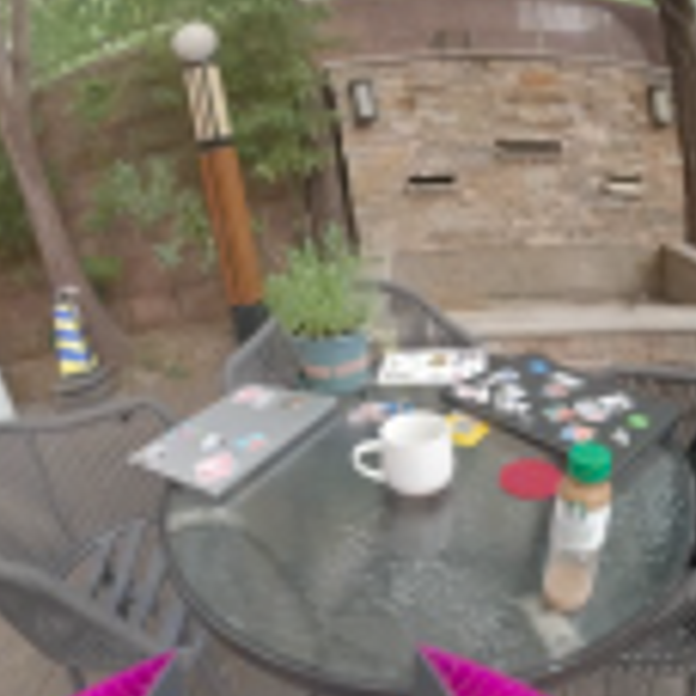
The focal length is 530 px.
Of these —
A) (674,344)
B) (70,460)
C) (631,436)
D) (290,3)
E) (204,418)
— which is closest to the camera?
(631,436)

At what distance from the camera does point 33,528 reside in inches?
39.61

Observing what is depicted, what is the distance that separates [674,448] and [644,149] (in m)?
3.59

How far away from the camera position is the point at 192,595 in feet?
1.78

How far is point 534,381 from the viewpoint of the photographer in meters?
0.89

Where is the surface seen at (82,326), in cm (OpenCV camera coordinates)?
(-169.8, -19.5, 316.8)

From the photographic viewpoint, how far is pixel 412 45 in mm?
3274

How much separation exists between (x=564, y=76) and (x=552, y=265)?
4.776ft

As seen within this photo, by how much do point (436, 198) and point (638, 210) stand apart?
5.141 ft

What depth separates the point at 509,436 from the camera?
0.78 metres

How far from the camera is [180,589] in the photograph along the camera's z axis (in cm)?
56.0

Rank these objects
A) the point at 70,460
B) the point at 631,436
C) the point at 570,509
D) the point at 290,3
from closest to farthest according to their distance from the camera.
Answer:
the point at 570,509 < the point at 631,436 < the point at 70,460 < the point at 290,3

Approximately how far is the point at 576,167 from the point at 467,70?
101.9 centimetres

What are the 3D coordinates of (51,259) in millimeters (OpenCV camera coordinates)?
(-1898, -661, 3099)

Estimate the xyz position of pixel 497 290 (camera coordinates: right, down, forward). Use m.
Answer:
(1.092, -0.452, 3.805)

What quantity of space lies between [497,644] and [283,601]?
0.765 ft

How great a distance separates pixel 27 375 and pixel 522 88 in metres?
4.33

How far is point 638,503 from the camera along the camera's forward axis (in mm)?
593

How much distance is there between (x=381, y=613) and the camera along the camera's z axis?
49.4 centimetres

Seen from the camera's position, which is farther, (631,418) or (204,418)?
(204,418)

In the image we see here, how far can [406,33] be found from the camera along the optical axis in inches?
127.67

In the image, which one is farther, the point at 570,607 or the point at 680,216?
the point at 680,216
